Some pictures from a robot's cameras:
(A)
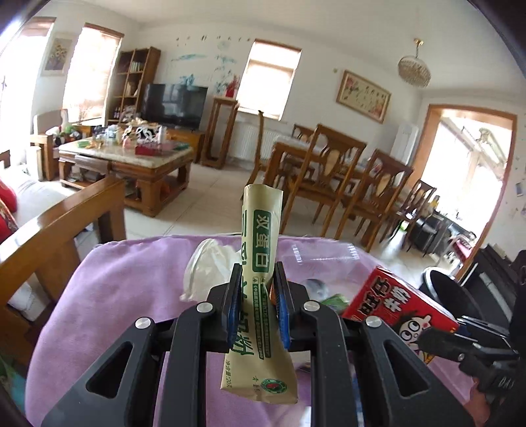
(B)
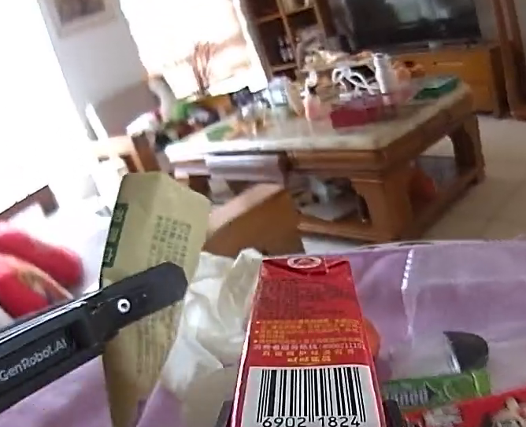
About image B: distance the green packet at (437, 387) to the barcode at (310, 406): 13 cm
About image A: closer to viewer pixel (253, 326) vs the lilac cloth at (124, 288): pixel (253, 326)
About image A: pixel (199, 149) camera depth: 300 cm
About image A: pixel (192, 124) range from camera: 298 cm
